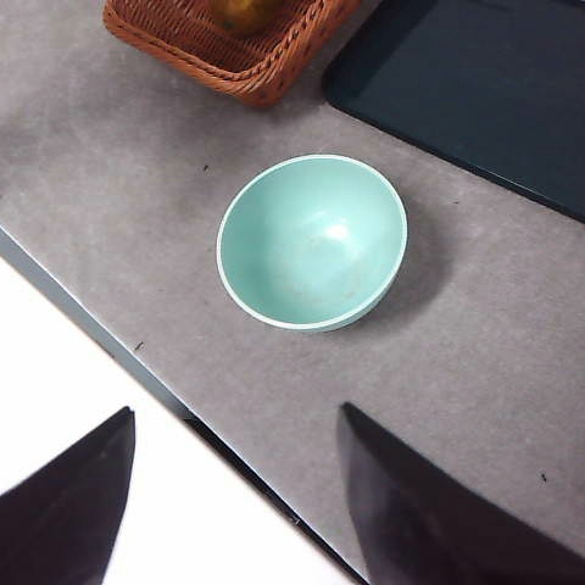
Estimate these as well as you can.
Q1. Is my end effector aligned on the basket seen at (226, 43) inside 50 mm?
[A] No
[B] Yes
A1. A

Q2. how far left right up down to get on the tray seen at (491, 92)
[A] 184 mm left / 62 mm up
[B] 184 mm right / 62 mm down
[C] 184 mm left / 62 mm down
[D] 184 mm right / 62 mm up
A2. D

Q3. Tell me the distance between the camera and the basket seen at (226, 43).
[A] 3833 mm
[B] 967 mm
[C] 1925 mm
[D] 485 mm
A3. D

Q4. Along the gripper's forward direction, how far do the fingertips have left to the tray seen at (491, 92)?
[A] 213 mm
[B] 315 mm
A4. B

